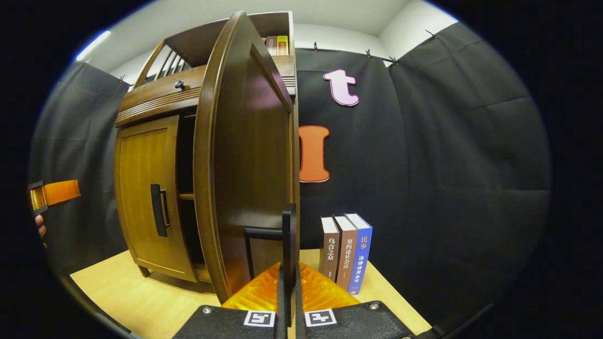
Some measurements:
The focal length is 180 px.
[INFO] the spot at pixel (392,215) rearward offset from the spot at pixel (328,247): 48.5 cm
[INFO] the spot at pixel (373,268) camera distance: 57.8 cm
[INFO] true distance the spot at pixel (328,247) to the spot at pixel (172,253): 45.2 cm
